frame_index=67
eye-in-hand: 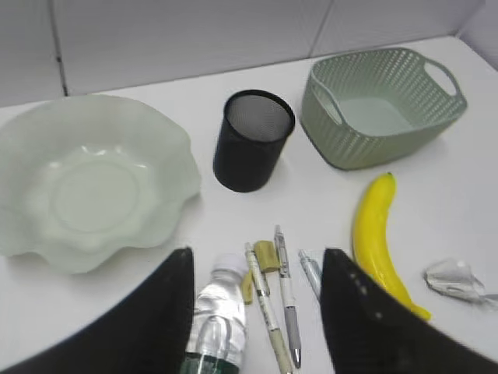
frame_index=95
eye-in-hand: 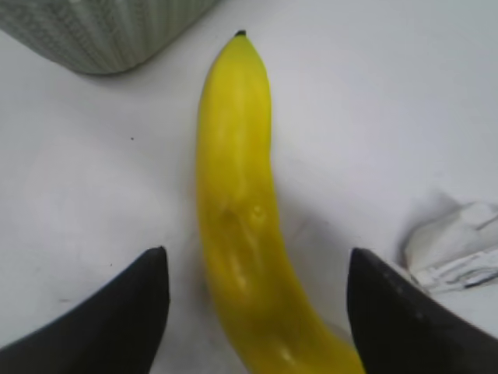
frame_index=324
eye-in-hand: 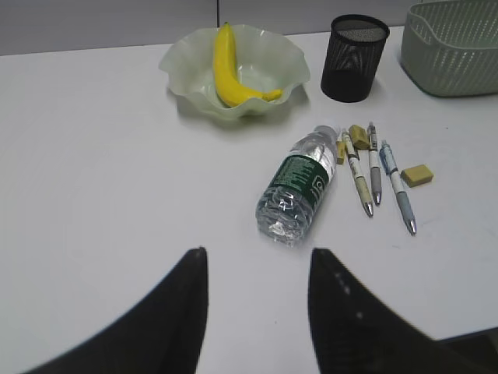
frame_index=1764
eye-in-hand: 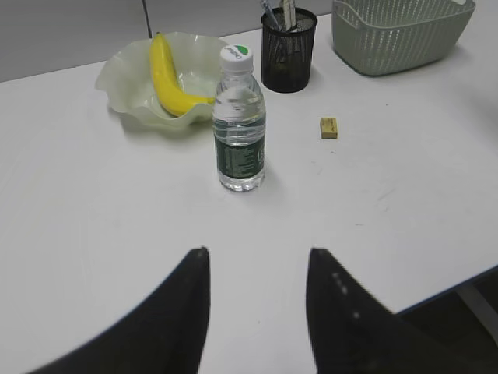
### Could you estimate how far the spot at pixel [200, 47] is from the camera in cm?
Roughly 61.5 cm.

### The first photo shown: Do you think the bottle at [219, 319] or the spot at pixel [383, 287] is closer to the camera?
The bottle at [219, 319].

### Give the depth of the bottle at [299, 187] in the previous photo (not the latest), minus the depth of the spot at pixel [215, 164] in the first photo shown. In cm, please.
-7.9 cm.

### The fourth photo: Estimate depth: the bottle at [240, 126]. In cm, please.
Roughly 38.1 cm.

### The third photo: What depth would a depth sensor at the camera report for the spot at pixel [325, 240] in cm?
Roughly 41.2 cm.

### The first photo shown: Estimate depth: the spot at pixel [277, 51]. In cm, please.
Roughly 62.2 cm.

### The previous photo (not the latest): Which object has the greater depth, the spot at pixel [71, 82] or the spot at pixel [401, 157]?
The spot at pixel [71, 82].

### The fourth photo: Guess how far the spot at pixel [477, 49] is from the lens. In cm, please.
Roughly 68.0 cm.

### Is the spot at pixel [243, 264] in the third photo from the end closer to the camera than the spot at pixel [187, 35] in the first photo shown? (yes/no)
Yes.

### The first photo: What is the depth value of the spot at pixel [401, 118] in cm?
Roughly 60.8 cm.

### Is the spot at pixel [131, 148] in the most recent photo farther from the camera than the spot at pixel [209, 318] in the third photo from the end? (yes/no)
Yes.

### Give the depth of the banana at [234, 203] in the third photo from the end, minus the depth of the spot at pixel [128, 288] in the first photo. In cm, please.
-23.1 cm.

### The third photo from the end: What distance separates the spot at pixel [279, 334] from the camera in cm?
Roughly 13.7 cm.

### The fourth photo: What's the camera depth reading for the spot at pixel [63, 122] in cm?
Roughly 55.1 cm.

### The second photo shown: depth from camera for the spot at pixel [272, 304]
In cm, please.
Roughly 13.9 cm.

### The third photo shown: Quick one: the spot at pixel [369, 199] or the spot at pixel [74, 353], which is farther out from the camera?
The spot at pixel [369, 199].

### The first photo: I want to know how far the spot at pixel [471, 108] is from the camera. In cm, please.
Roughly 67.2 cm.

